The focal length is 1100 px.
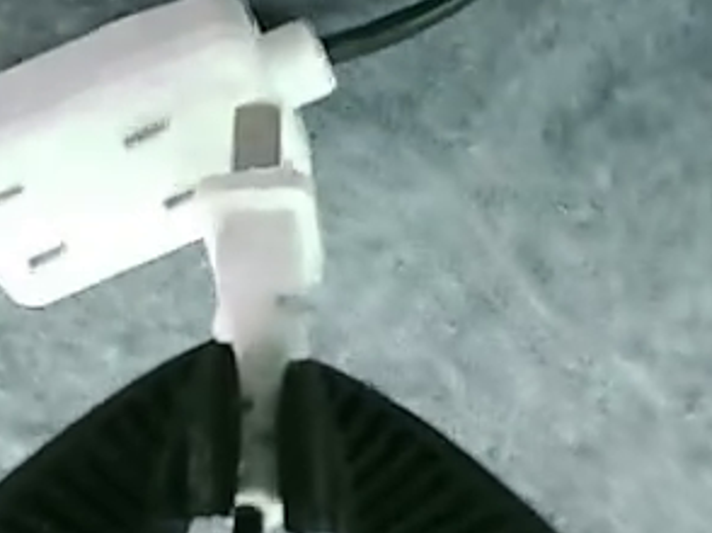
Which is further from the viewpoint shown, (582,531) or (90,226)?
(582,531)

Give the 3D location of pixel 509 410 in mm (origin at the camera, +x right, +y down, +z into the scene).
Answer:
(34, 31, 244)

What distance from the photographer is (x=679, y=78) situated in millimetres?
205

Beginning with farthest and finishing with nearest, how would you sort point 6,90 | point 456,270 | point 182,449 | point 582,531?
point 582,531, point 456,270, point 6,90, point 182,449

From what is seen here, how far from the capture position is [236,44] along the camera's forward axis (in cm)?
16.0

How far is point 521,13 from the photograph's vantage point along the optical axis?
192 millimetres

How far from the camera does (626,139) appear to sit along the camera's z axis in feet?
0.689

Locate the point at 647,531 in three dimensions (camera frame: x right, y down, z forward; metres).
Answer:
(0.071, 0.064, 0.272)

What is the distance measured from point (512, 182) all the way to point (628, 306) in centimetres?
4.3

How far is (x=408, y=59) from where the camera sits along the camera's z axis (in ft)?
0.627

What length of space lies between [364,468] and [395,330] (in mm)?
115

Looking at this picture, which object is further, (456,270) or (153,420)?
(456,270)

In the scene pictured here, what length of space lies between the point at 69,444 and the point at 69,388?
0.105m

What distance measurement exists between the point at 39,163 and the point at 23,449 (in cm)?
7.7

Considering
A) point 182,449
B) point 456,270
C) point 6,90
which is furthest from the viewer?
point 456,270

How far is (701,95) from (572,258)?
40 mm

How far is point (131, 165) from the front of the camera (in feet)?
0.545

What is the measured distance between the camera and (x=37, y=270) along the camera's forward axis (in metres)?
0.173

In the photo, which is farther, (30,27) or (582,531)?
(582,531)

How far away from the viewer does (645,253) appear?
0.225 m

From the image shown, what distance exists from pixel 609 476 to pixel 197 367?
0.160 metres

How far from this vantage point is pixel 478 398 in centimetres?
24.0

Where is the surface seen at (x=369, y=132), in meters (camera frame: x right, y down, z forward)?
(0.002, -0.024, 0.198)
